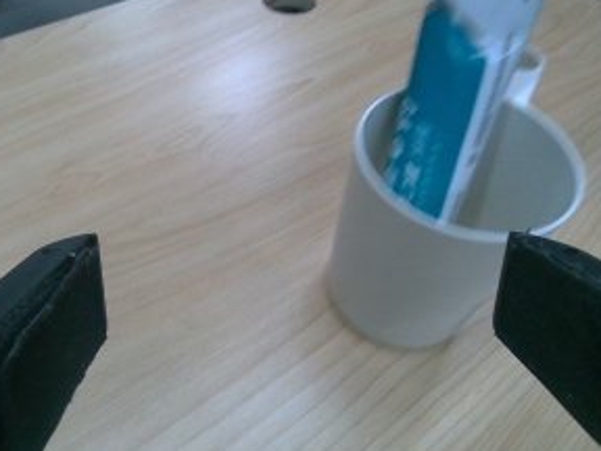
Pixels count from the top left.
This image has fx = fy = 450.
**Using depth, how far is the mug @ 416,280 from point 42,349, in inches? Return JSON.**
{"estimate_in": 5.2}

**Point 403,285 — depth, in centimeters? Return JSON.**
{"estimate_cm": 17.6}

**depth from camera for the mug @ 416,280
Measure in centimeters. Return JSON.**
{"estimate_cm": 17.0}

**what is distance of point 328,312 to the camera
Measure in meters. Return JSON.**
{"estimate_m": 0.229}

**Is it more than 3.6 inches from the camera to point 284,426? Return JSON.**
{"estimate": true}

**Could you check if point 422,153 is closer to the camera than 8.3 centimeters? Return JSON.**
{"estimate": false}

